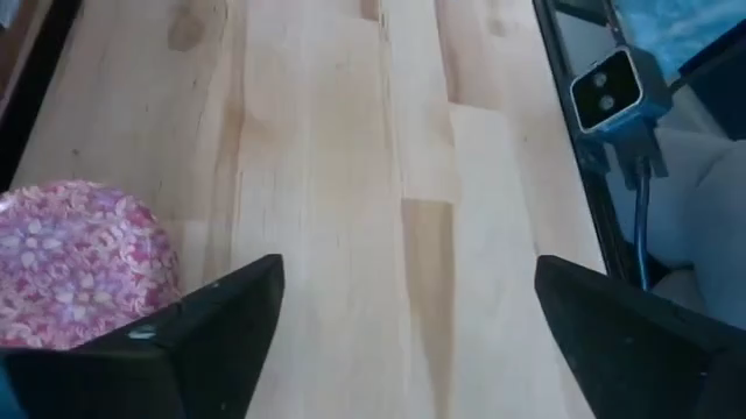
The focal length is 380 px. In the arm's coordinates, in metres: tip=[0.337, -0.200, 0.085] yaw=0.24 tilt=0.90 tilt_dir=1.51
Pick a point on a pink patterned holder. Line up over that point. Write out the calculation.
Pink patterned holder: at (86, 254)
Spot straight below the gripper: (341, 328)
Gap right in the picture ≈ -0.093 m
Gap up in the picture ≈ 0.009 m
Picture right, in the arm's axes = (cos(yaw), sin(yaw)) = (cos(0.24), sin(0.24)) = (0.971, 0.238)
Picture up, in the arm's axes = (-sin(yaw), cos(yaw)) = (-0.238, 0.971)
Move = gap right × picture right + gap up × picture up = -0.093 × (0.971, 0.238) + 0.009 × (-0.238, 0.971) = (-0.092, -0.013) m
New position = tip + move = (0.337, -0.200) + (-0.092, -0.013) = (0.245, -0.213) m
Distance to move = √((-0.092)² + (-0.013)²) = 0.093 m
Already lined up (within 0.02 m)? 0.093 ≥ 0.02, so no
